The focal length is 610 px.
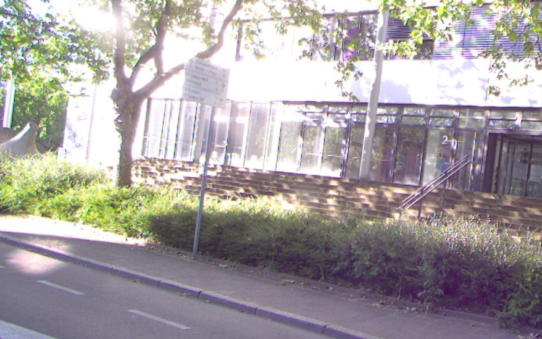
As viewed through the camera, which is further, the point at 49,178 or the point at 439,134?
the point at 439,134

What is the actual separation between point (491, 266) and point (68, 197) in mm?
10221

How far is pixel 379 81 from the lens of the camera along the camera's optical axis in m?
20.3

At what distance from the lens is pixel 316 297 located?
9076 mm

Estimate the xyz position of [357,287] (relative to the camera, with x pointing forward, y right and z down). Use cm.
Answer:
(962, 139, 183)

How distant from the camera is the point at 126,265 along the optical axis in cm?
1066

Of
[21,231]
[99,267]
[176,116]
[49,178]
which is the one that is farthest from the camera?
[176,116]

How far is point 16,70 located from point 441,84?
15.0 m

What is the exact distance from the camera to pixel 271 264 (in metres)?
10.7

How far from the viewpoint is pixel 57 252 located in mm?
11282

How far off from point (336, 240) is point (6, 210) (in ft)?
33.1

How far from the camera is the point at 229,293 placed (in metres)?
8.95

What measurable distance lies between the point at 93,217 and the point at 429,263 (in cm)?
826

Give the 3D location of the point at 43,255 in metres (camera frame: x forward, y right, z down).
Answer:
(11.23, -3.83, 1.45)

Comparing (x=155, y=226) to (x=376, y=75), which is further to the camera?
(x=376, y=75)

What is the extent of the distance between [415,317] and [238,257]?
3986mm

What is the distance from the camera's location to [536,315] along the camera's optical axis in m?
7.57

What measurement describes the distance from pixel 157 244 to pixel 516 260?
7.43 meters

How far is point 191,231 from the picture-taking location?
12.3m

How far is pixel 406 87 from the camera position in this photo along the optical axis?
78.4 ft

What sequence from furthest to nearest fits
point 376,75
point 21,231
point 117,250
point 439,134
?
point 439,134
point 376,75
point 21,231
point 117,250

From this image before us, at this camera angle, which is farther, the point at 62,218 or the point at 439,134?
the point at 439,134

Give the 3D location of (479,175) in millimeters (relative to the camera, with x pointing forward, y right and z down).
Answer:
(21663, 7689, 161)
